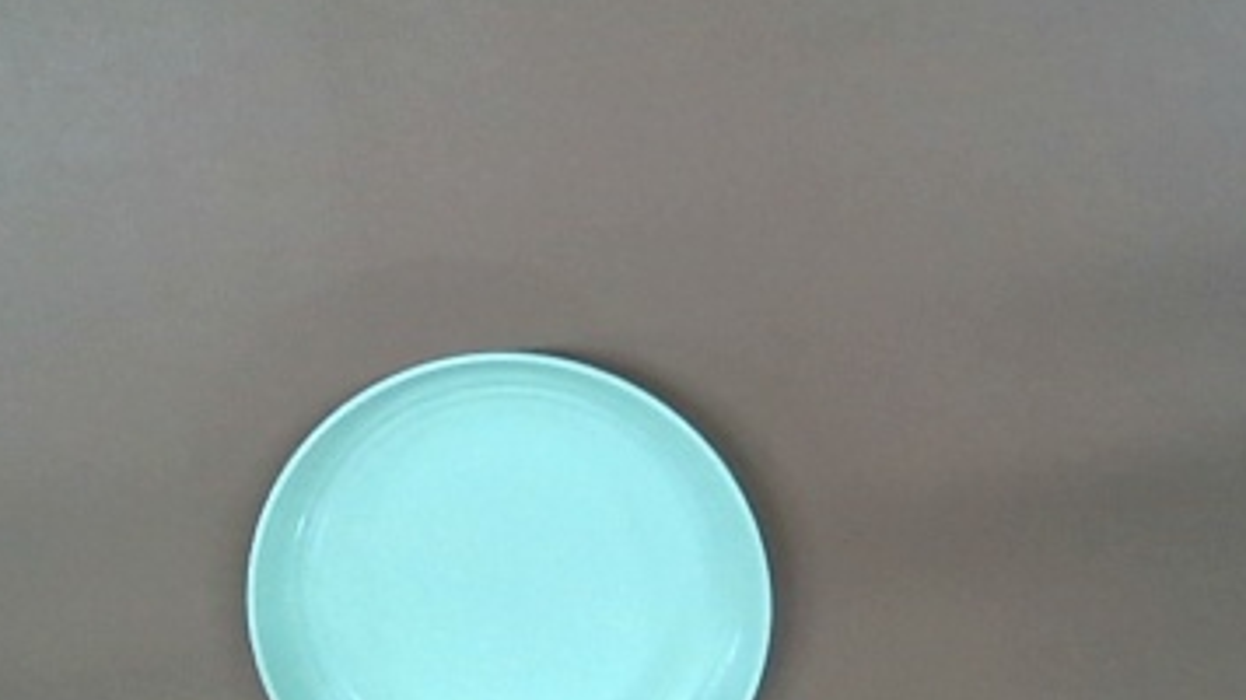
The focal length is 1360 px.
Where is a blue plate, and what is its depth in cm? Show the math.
Location: (509, 568)
Edges: (250, 602), (771, 602)
Apparent size = 771 - 250 = 521 px
True size ~ 19.8 cm
Depth = focal length * true size / apparent size = 1360 * 19.8 / 521 = 51.7 cm
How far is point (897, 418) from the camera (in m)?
0.515
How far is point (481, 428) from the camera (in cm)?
51.9
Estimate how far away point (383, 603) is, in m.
0.535
